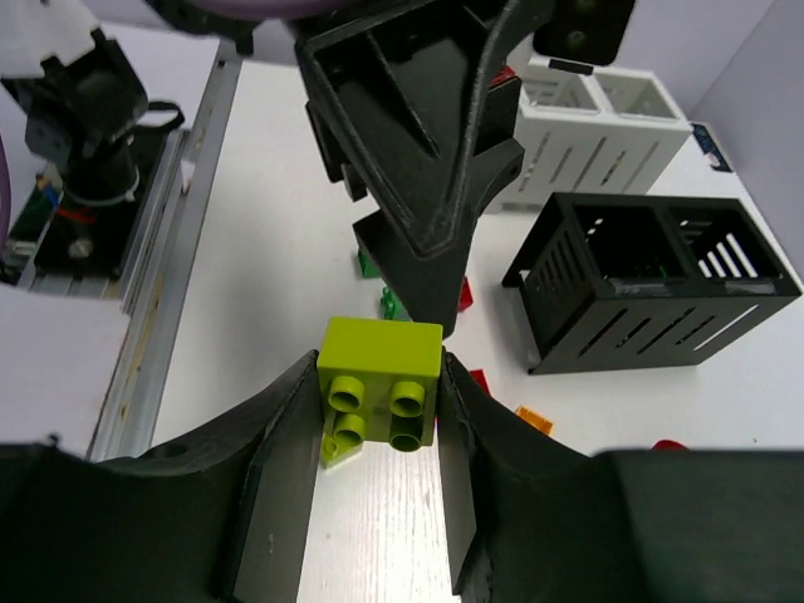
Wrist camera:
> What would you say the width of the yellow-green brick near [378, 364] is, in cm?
~3.1 cm
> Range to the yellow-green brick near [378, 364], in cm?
~12.5 cm
